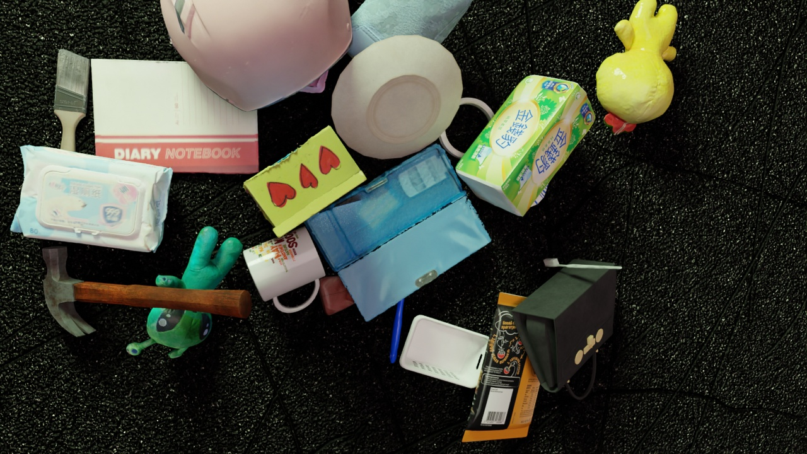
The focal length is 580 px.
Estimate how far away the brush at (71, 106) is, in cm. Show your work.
Opposite edges: (74, 53), (67, 150)
Actual size parallel to the image plane ≈ 12.6 cm
Size in the image = √((74 - 67)² + (150 - 53)²) = 97 px
Depth = focal length · actual size / size in the image = 580 · 12.6 / 97 = 75.3 cm
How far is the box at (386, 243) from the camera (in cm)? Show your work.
Opposite edges: (327, 264), (460, 180)
Actual size parallel to the image plane ≈ 22.9 cm
Size in the image = √((460 - 327)² + (264 - 180)²) = 157 px
Depth = focal length · actual size / size in the image = 580 · 22.9 / 157 = 84.6 cm
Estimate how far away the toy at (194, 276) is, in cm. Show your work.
Opposite edges: (237, 238), (130, 354)
Actual size parallel to the image plane ≈ 21.0 cm
Size in the image = √((237 - 130)² + (354 - 238)²) = 158 px
Depth = focal length · actual size / size in the image = 580 · 21.0 / 158 = 77.1 cm
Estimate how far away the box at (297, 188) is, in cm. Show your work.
Opposite edges: (260, 210), (348, 151)
Actual size parallel to the image plane ≈ 13.2 cm
Size in the image = √((348 - 260)² + (210 - 151)²) = 106 px
Depth = focal length · actual size / size in the image = 580 · 13.2 / 106 = 72.2 cm
